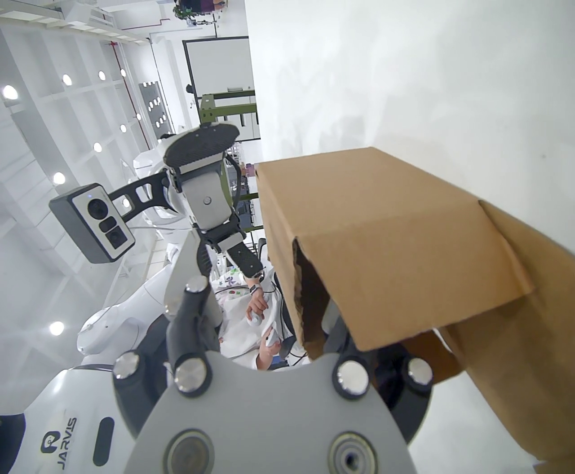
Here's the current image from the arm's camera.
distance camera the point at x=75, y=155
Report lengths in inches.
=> 168.6 in
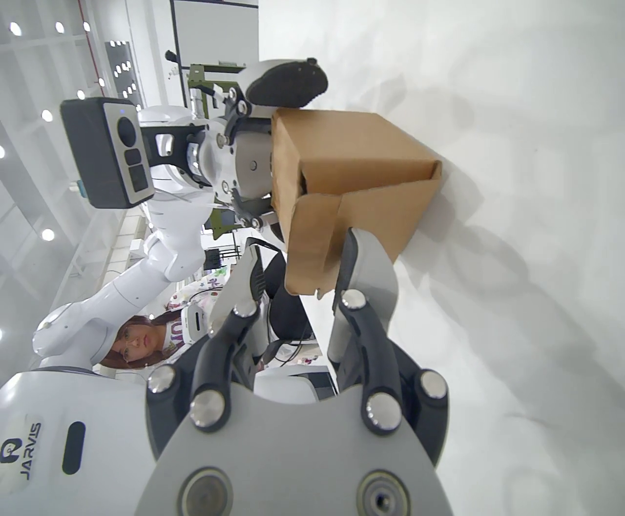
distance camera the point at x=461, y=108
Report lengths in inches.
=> 4.6 in
